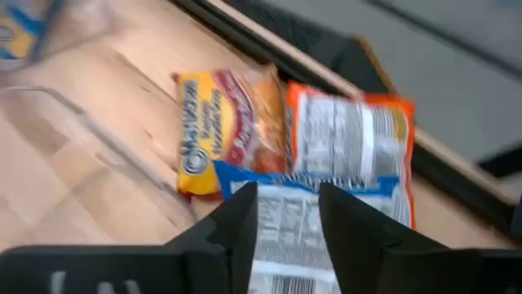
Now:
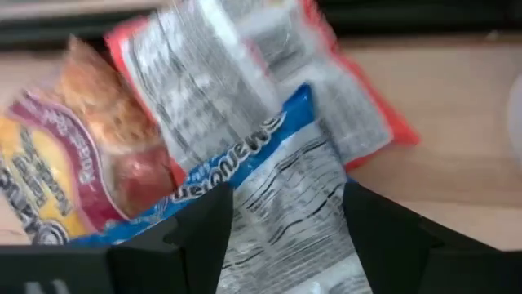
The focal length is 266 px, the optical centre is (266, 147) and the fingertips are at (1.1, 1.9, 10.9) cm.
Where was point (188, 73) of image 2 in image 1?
[334, 141]
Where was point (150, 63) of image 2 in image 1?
[317, 120]
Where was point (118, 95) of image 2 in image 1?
[279, 115]
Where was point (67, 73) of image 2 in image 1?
[263, 84]
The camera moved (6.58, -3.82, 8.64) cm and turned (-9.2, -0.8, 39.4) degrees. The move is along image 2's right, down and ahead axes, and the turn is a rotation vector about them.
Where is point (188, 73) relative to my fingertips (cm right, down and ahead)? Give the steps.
Match in image 1: (334, 141)
Lens distortion: small
Corrected for the turn = (334, 141) rotated by (9.2, 0.8, -39.4) degrees = (305, 56)
Parallax in x = 305 - 188 = 117 px
Pixels from centre = 305 - 266 = 39 px
Depth = (focal length × move right - pixels from centre × move ahead) / parallax = (266 × 6.58 - 39 × 8.64) / 117 = (1750.28 - 336.96) / 117 = 1413.32 / 117 = 12.1 cm
Right of the camera = (x - centre x) × depth / focal length = (188 - 266) × 12.1 / 266 = -3.5 cm
Down from the camera = (y - centre y) × depth / focal length = (73 - 147) × 12.1 / 266 = -3.4 cm
Offset = (right, down, depth) - fingertips = (-3.5, -3.4, 12.1) - (1.1, 1.9, 10.9) = (-4.6, -5.3, 1.2) cm
Between the fingers? no
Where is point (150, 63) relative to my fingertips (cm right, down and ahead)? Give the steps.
Match in image 1: (317, 120)
Lens distortion: small
Corrected for the turn = (317, 120) rotated by (9.2, 0.8, -39.4) degrees = (278, 50)
Parallax in x = 278 - 150 = 128 px
Pixels from centre = 278 - 266 = 12 px
Depth = (focal length × move right - pixels from centre × move ahead) / parallax = (266 × 6.58 - 12 × 8.64) / 128 = (1750.28 - 103.68) / 128 = 1646.6 / 128 = 12.9 cm
Right of the camera = (x - centre x) × depth / focal length = (150 - 266) × 12.9 / 266 = -5.6 cm
Down from the camera = (y - centre y) × depth / focal length = (63 - 147) × 12.9 / 266 = -4.1 cm
Offset = (right, down, depth) - fingertips = (-5.6, -4.1, 12.9) - (1.1, 1.9, 10.9) = (-6.7, -6.0, 2.0) cm
Between the fingers? no
